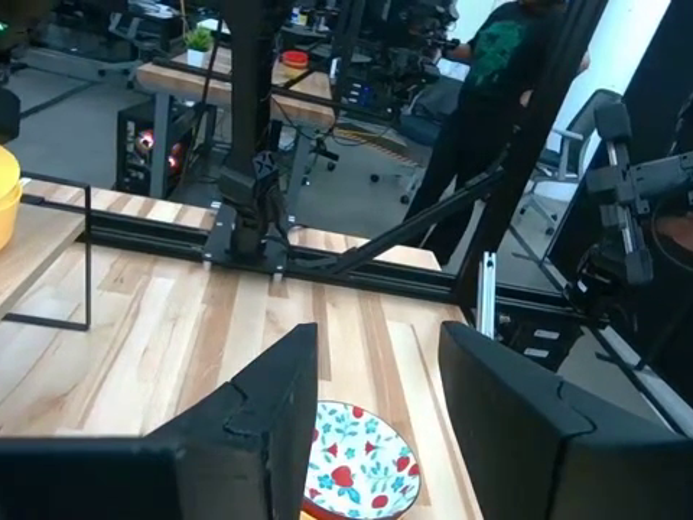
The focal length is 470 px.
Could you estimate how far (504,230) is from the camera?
720 mm

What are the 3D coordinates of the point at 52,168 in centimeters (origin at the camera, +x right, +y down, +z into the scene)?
(-169.1, -52.8, 265.6)

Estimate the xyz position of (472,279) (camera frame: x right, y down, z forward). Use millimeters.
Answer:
(204, 32, 758)

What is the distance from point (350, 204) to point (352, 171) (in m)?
0.743

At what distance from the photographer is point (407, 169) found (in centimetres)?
397.1

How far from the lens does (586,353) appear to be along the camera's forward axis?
241.7cm

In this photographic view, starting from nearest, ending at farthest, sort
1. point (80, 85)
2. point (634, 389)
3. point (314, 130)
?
point (314, 130) < point (634, 389) < point (80, 85)

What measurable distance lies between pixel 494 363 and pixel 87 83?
4.980m

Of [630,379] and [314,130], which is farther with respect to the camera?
[630,379]

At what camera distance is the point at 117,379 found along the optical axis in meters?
0.482

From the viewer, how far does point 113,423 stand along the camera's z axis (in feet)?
1.427

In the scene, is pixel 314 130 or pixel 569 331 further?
pixel 314 130

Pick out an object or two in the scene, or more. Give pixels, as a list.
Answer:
- person (497,58)

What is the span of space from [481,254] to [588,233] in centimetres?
256.3

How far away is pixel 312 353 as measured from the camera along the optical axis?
9.2cm

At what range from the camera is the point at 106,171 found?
280.9 centimetres

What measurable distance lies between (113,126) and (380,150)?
2.165m

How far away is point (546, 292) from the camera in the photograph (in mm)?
856
